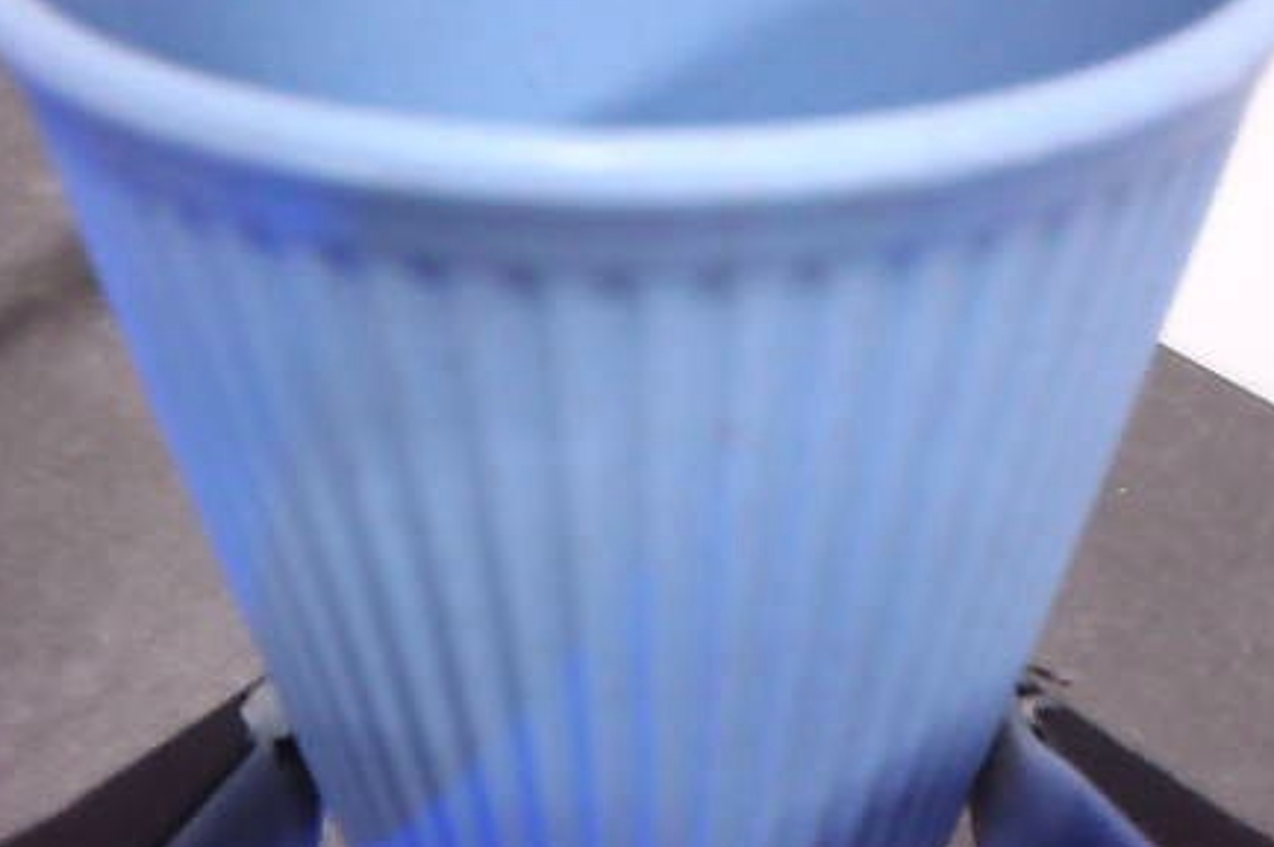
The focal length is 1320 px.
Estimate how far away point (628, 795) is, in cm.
7.9
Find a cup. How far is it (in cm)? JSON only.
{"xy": [654, 472], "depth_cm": 6.1}
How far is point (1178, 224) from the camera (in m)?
0.06
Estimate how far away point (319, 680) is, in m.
0.08
